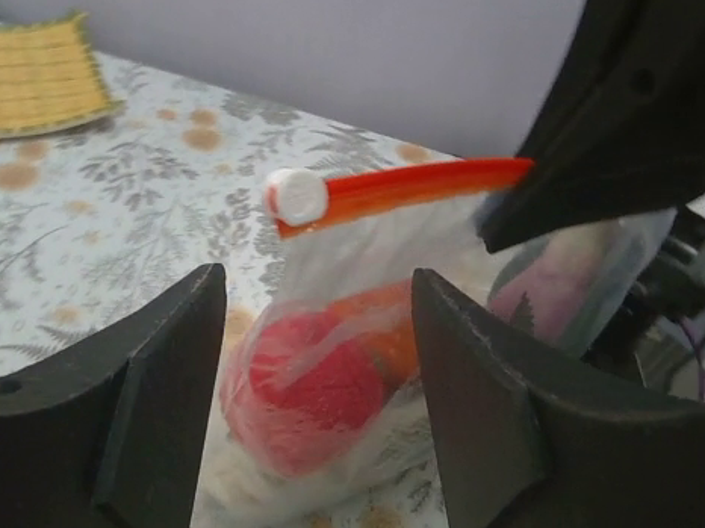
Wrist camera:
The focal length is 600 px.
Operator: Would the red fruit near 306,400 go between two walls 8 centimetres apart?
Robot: Yep.
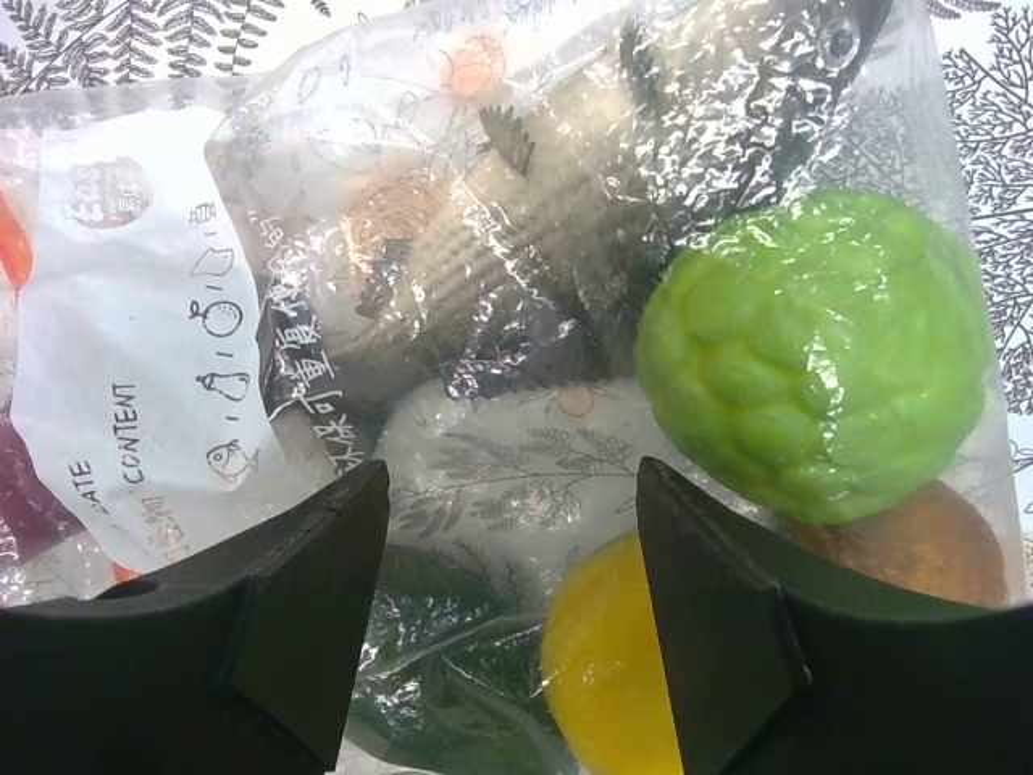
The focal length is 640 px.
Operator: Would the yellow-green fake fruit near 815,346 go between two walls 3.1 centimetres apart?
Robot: Nope.
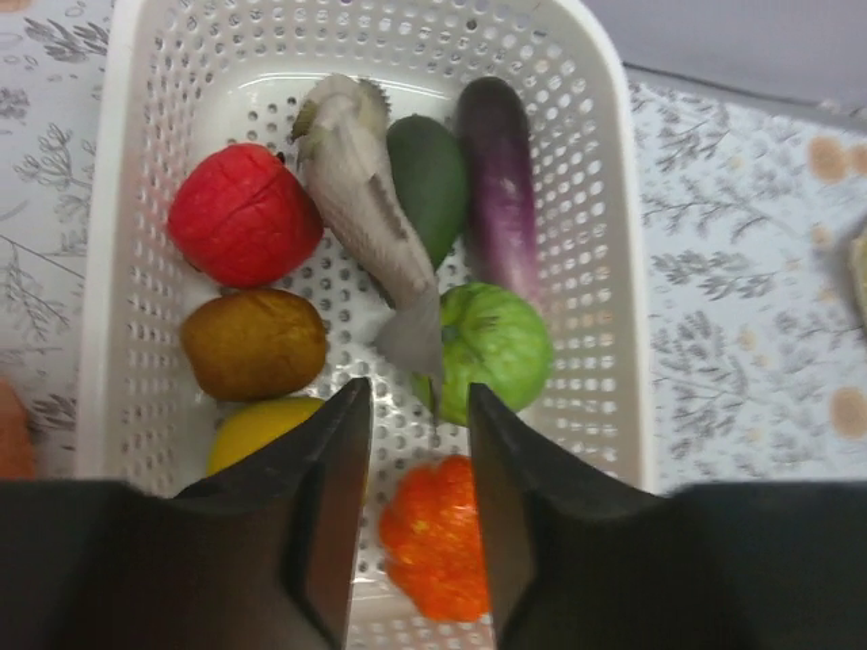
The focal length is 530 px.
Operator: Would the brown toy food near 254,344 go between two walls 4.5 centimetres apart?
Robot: Nope.
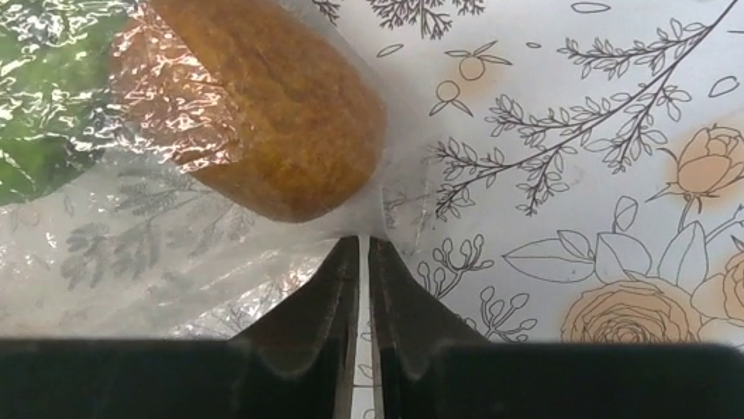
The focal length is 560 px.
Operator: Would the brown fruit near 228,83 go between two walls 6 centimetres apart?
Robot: Yep.
